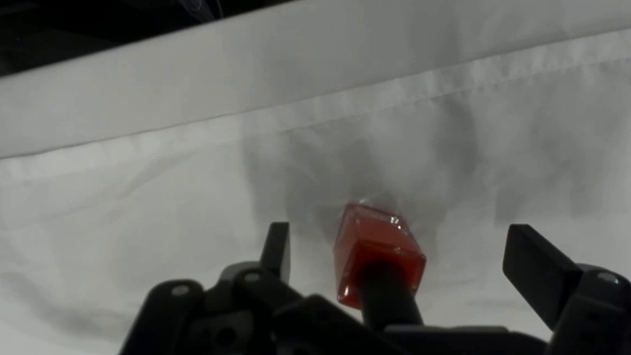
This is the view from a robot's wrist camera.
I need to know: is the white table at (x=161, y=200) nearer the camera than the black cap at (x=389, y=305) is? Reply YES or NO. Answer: NO.
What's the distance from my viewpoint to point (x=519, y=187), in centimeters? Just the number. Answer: 17.9
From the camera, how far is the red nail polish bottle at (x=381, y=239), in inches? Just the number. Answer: 5.8
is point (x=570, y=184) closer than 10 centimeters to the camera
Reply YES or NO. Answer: NO.
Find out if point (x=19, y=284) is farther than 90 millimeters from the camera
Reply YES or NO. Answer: YES.
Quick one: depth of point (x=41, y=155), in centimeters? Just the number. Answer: 17.9
